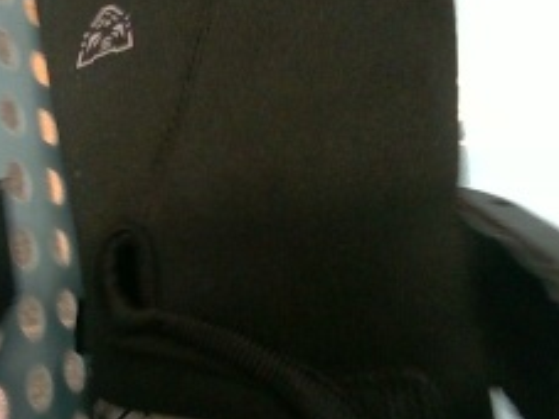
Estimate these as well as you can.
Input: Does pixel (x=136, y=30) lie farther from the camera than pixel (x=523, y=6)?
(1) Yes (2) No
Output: (2) No
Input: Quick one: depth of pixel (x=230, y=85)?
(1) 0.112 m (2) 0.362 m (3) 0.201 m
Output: (1) 0.112 m
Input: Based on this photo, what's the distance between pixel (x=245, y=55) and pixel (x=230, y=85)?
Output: 0.007 m
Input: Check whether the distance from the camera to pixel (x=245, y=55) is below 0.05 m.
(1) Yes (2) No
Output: (2) No
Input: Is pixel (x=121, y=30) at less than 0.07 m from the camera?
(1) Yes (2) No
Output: (2) No
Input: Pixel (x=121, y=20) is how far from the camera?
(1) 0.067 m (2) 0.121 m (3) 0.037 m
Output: (2) 0.121 m
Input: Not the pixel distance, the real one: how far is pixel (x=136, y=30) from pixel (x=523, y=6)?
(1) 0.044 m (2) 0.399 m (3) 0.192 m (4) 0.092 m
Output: (4) 0.092 m
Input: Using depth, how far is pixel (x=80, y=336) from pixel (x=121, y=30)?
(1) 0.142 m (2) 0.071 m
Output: (2) 0.071 m
